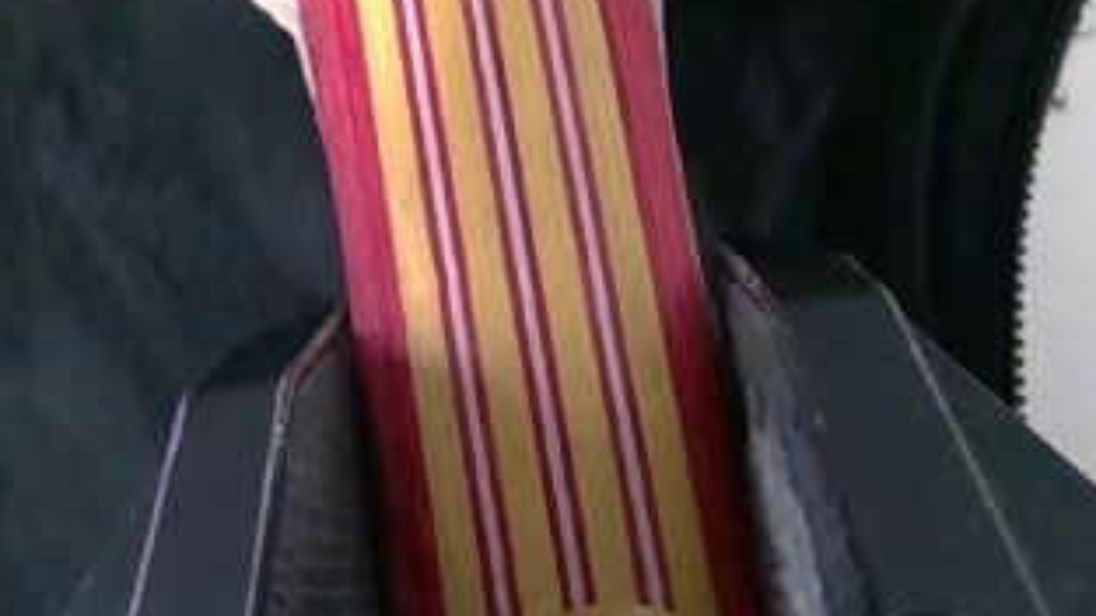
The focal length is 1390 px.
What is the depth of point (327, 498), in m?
0.08
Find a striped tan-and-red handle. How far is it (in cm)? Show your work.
Position in the image: (523, 432)
Edges: (365, 375), (708, 325)
Span in the image = √((708 - 365)² + (375 - 325)²) = 347 px
Real span ≈ 2.2 cm
Distance = focal length × real span / span in the image = 1390 × 2.2 / 347 = 8.8 cm
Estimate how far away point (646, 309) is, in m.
0.09
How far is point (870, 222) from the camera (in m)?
0.13
